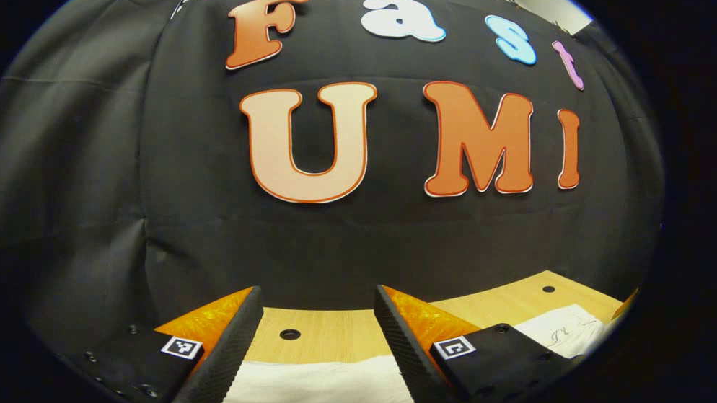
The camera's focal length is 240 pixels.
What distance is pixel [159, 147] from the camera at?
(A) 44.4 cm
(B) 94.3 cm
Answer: (A) 44.4 cm
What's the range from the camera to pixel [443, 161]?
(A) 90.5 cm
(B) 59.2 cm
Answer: (B) 59.2 cm
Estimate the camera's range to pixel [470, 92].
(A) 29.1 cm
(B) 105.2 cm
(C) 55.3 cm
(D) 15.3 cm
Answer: (C) 55.3 cm
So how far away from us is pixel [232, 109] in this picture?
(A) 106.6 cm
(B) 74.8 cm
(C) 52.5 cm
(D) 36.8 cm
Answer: (C) 52.5 cm
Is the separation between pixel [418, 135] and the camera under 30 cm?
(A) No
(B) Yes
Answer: (A) No
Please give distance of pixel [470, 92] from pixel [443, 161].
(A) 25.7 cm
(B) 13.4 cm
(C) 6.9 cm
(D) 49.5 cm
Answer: (A) 25.7 cm
